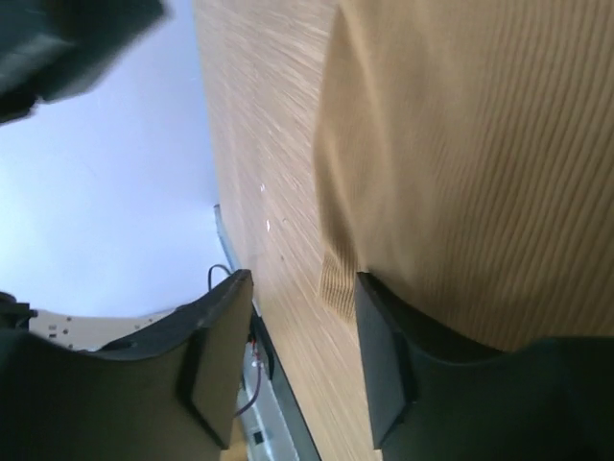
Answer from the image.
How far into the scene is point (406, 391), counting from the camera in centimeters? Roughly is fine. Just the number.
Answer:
7
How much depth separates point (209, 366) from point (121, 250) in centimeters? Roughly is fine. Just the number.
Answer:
74
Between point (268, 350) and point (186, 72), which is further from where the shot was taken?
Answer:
point (186, 72)
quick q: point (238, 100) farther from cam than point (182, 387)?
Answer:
yes
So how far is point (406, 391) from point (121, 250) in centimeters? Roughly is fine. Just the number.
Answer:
88
